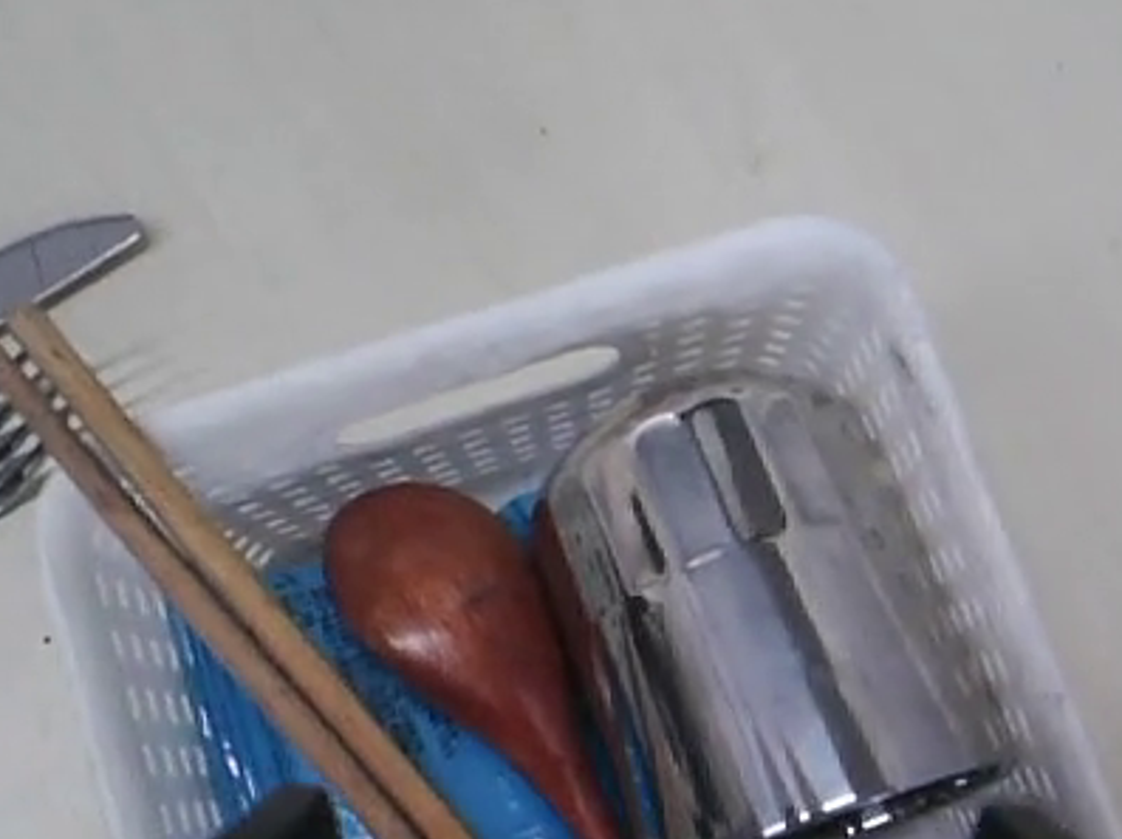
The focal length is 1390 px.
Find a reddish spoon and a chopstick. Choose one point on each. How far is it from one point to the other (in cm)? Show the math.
Reddish spoon: pixel (433, 580), depth ≈ 24.5 cm
Chopstick: pixel (315, 693), depth ≈ 22.7 cm
Gap across the image ≈ 2.5 cm
Depth gap = 24.5 - 22.7 = 1.8 cm
Distance = √(gap across the image² + depth gap²) = √(2.5² + 1.8²) = 3.1 cm
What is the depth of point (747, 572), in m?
0.222
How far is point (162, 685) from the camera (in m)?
0.249
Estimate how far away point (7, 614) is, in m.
0.311
